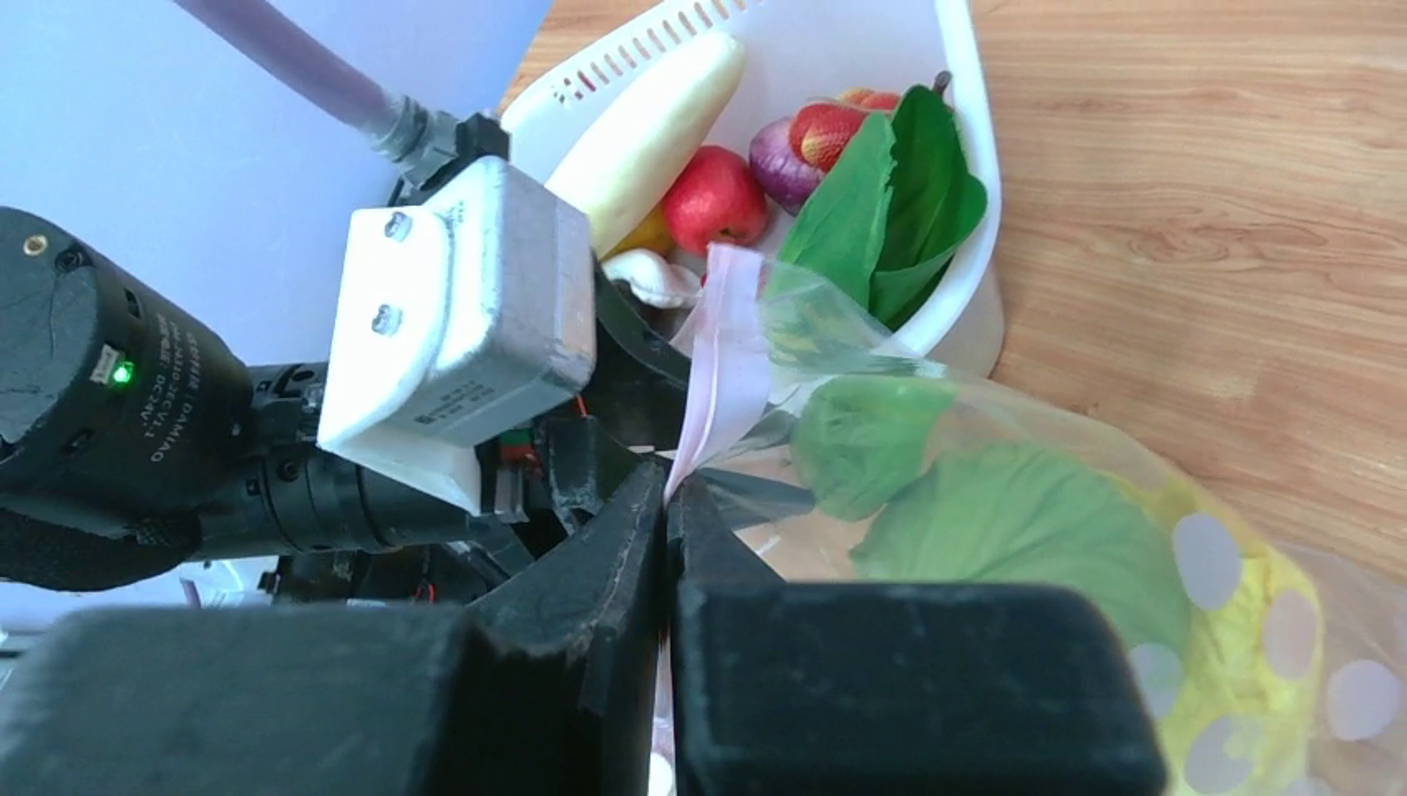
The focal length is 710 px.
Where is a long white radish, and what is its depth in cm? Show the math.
Location: (613, 178)
Edge pixels: (616, 99), (687, 164)
Size in pixels = √((687 - 616)² + (164 - 99)²) = 96 px
Physical size ≈ 6.1 cm
Depth = focal length · physical size / size in pixels = 710 · 6.1 / 96 = 45.1 cm
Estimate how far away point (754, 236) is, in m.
0.515
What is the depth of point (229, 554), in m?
0.202
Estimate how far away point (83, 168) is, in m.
0.616
